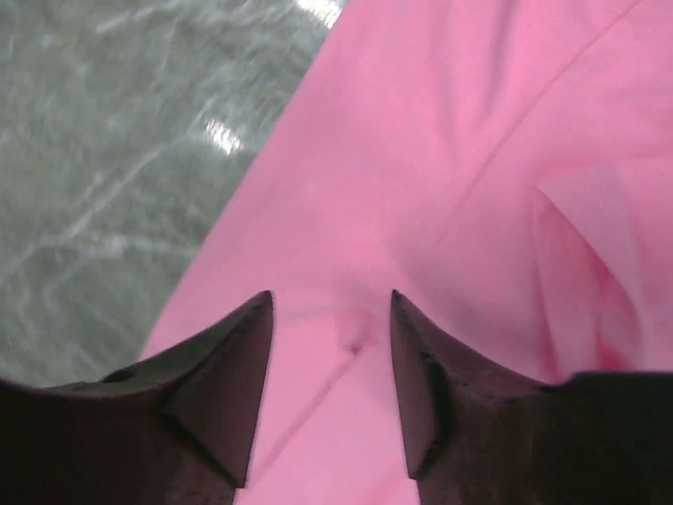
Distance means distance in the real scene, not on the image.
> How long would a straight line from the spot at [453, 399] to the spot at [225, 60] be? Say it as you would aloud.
twenty-two centimetres
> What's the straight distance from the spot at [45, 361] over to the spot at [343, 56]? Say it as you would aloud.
thirty-two centimetres
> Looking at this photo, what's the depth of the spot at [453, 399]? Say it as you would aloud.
six centimetres
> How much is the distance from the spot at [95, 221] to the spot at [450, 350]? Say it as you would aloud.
twenty-seven centimetres
